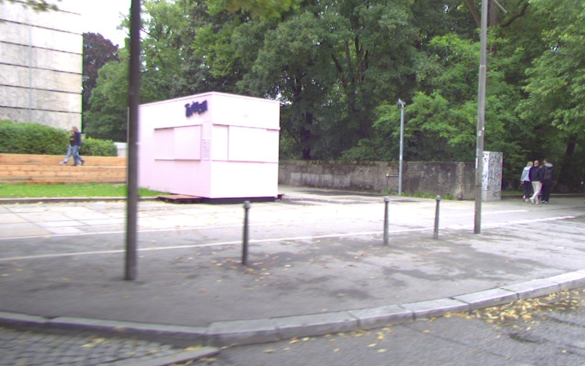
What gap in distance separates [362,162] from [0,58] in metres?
19.5

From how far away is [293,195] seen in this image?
62.0 feet

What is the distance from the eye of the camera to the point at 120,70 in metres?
52.3

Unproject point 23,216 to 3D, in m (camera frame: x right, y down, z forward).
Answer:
(-5.75, 0.67, 10.66)

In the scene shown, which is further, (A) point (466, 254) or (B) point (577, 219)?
(B) point (577, 219)

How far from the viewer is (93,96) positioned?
7196 centimetres

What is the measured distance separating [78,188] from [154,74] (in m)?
38.5

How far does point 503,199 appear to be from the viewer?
2107 centimetres

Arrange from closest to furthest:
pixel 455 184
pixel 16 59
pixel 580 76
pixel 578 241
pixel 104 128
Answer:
1. pixel 578 241
2. pixel 580 76
3. pixel 455 184
4. pixel 16 59
5. pixel 104 128

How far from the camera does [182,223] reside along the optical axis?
10324 mm

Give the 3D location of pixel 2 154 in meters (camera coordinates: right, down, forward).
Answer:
(-12.02, -1.12, 20.67)

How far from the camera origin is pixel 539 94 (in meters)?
18.5

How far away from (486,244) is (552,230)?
3699mm

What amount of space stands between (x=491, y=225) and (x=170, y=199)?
29.1 ft

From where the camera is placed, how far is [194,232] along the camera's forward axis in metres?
9.22

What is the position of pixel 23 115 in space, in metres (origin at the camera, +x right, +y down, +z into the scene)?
(-14.47, -3.48, 26.85)

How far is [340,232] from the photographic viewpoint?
392 inches

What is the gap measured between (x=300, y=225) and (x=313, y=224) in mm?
394

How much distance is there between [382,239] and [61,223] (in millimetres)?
6215

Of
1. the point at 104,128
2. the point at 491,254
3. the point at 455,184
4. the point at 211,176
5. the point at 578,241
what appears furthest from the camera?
the point at 104,128

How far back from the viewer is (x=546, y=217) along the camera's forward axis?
14842 millimetres

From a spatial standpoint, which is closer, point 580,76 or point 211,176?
point 211,176

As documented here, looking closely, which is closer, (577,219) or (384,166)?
(577,219)
